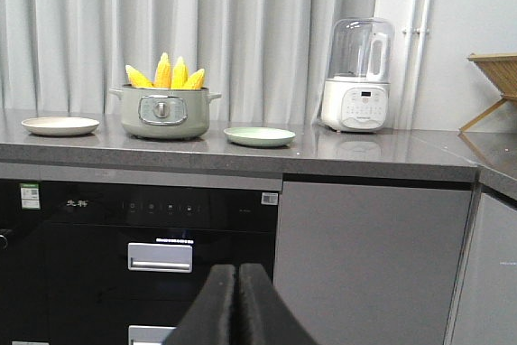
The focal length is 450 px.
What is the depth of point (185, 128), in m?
1.176
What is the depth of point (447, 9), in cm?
157.3
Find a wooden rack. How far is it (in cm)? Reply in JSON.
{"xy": [501, 73], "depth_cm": 146.1}
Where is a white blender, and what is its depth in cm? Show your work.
Pixel: (358, 73)
Edges: (327, 73), (388, 77)
Apparent size = sqrt((388 - 327)^2 + (77 - 73)^2) = 61 px
Real size ≈ 21.9 cm
Depth = focal length * real size / apparent size = 450 * 21.9 / 61 = 161.6 cm
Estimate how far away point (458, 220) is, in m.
1.113
